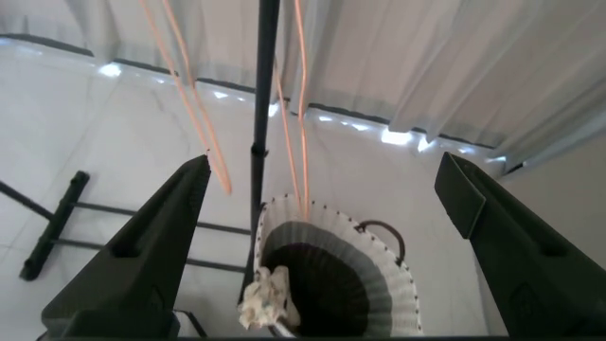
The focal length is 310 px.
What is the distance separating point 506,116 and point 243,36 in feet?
4.162

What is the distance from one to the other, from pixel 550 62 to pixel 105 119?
1870 mm

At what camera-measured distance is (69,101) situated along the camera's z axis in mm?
1351

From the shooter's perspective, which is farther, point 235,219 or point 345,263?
point 235,219

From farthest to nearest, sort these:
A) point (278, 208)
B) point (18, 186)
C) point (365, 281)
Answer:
point (18, 186)
point (365, 281)
point (278, 208)

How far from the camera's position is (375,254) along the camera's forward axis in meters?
0.846

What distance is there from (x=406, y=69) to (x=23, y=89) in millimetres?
1679

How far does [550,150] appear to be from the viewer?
45.94 inches

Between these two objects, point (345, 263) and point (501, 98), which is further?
point (501, 98)

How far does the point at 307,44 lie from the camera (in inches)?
45.74

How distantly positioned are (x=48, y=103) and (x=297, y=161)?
1122mm

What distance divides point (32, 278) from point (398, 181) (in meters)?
1.436

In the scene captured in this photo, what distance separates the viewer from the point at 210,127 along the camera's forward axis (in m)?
1.383

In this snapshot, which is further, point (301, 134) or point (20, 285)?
point (301, 134)

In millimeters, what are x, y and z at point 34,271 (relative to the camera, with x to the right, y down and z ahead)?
(-874, 329, 1005)

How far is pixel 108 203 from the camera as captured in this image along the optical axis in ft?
3.836

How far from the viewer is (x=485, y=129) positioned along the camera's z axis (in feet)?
4.961

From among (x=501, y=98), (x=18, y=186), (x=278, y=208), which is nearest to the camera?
(x=278, y=208)

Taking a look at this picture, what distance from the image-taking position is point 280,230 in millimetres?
944

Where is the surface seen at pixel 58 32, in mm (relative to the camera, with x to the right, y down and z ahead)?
(-1114, -647, 1404)

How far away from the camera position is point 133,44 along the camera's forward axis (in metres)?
1.411

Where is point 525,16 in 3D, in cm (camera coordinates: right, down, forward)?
(78.8, -53.8, 103.8)

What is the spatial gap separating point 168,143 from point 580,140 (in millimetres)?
1558
